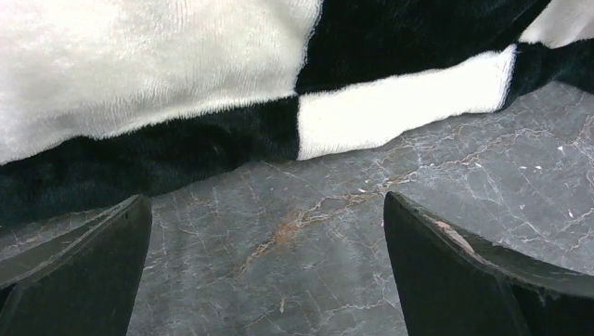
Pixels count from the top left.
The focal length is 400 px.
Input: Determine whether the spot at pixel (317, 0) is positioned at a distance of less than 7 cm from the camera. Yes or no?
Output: no
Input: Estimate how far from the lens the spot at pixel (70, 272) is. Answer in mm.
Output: 87 mm.
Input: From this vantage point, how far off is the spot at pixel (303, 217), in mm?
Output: Somewhere near 220 mm.
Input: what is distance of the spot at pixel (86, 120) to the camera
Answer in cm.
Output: About 15.1 cm from the camera.
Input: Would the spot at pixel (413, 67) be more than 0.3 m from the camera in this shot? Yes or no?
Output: no
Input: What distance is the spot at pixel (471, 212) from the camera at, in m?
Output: 0.239 m from the camera.
